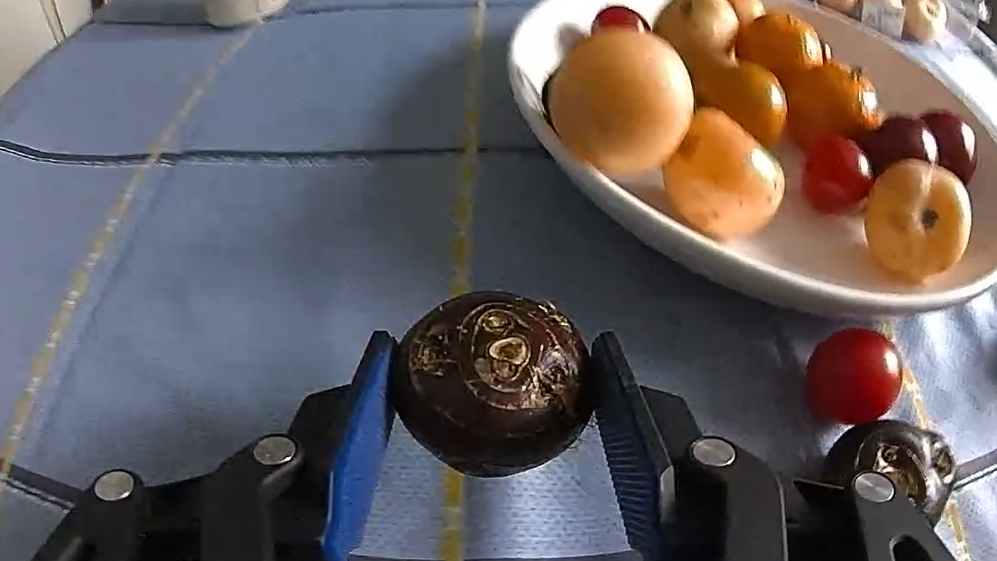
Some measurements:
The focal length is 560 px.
Seen from the reverse side of a transparent slide of this photo, which side of the dark brown round fruit at x=491, y=387 is the red tomato at x=852, y=374 on: right or left?
Left
In a frame centered on the dark brown round fruit at x=491, y=387 with image x pointing right, is the x coordinate of the red tomato at x=852, y=374 negative or positive?
Positive
